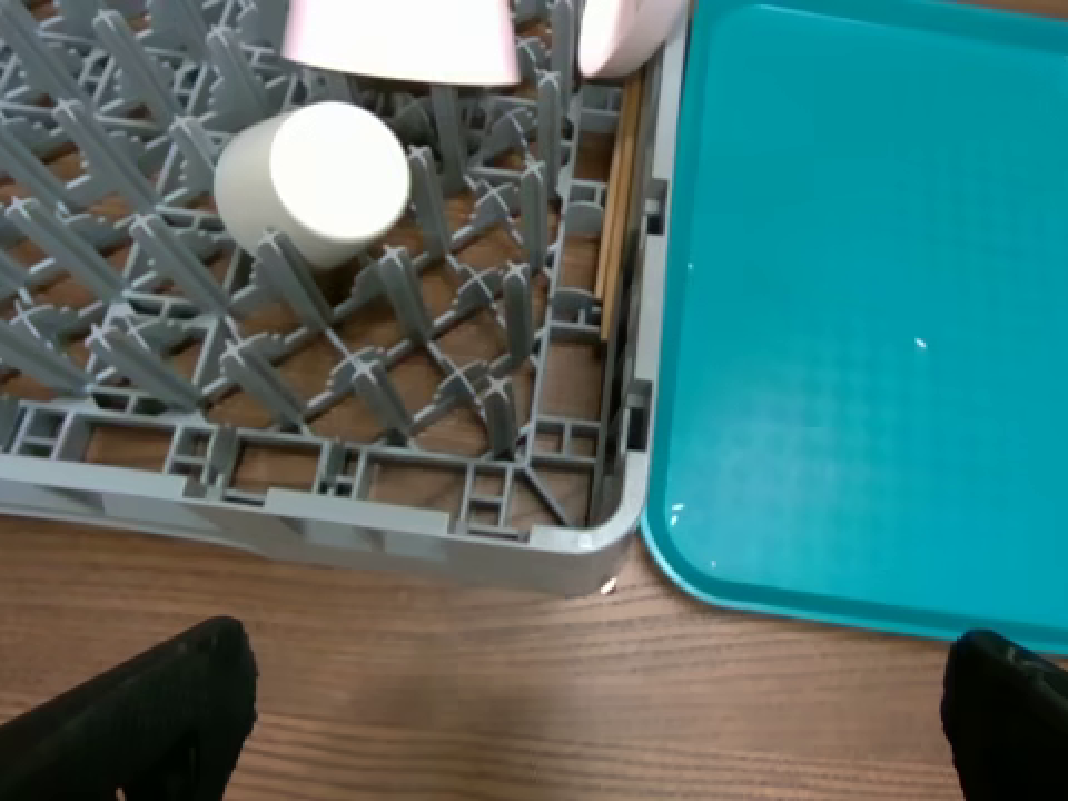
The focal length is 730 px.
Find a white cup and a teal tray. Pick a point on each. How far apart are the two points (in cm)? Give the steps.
White cup: pixel (312, 170), depth ≈ 28.7 cm
Teal tray: pixel (928, 479), depth ≈ 38.2 cm
Offset in the image plane ≈ 31.8 cm
Depth offset = 38.2 − 28.7 = 9.5 cm
Distance = √(offset in the image plane² + depth offset²) = √(31.8² + 9.5²) = 33.2 cm
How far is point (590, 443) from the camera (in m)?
0.368
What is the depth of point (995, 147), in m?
0.458
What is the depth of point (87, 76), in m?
0.410
